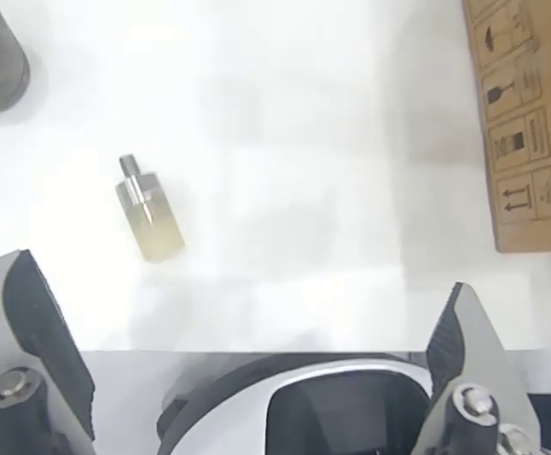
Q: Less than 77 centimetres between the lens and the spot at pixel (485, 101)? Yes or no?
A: yes
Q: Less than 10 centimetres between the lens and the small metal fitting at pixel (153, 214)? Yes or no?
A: no
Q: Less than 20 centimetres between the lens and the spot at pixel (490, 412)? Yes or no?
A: yes
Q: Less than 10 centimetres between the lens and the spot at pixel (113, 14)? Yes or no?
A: no
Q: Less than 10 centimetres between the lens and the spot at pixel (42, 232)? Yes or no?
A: no
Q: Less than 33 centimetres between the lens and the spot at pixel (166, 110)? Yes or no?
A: yes
